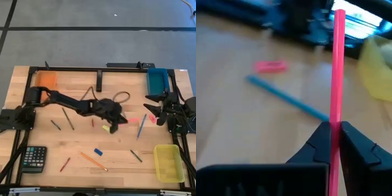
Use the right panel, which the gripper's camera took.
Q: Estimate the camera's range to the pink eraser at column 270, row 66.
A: 29.0 centimetres.
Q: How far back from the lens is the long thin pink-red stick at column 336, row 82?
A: 11.0 centimetres.
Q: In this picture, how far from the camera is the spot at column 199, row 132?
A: 19.7 centimetres.
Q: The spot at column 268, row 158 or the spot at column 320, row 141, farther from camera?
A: The spot at column 268, row 158.
